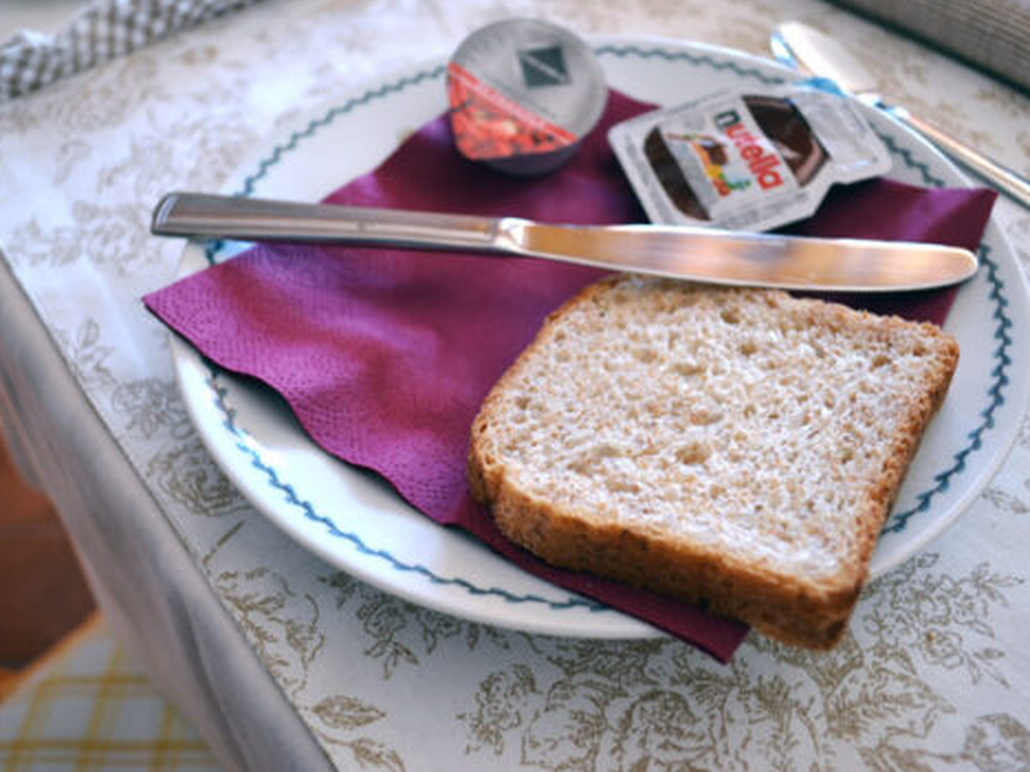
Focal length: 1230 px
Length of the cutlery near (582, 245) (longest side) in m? about 0.210 meters
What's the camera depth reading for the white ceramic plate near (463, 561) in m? about 0.262 meters
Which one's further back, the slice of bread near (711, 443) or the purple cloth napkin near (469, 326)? the purple cloth napkin
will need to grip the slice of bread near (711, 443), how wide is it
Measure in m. about 0.100 meters
